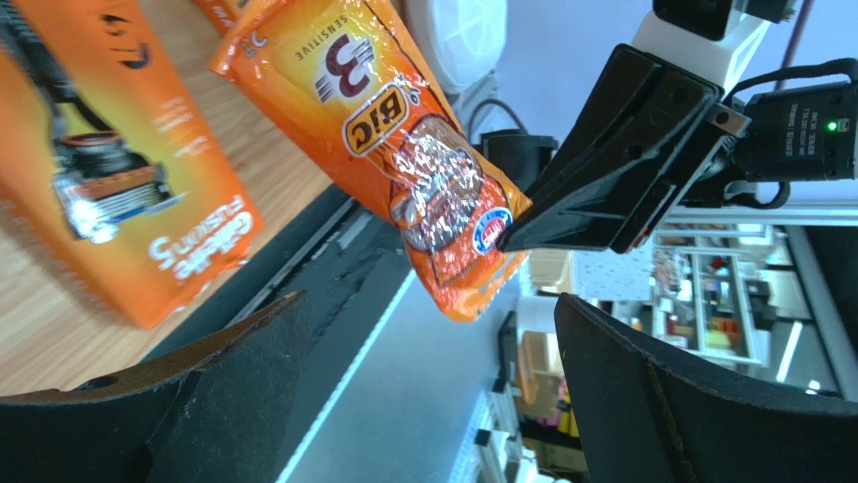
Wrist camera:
> Tell me the sideways distance I'd have to cover to line up with the orange box at 120,185.
Left by 0.155 m
> How far ahead, along the approach direction, is the orange box at 120,185 from the gripper fingers?
0.076 m
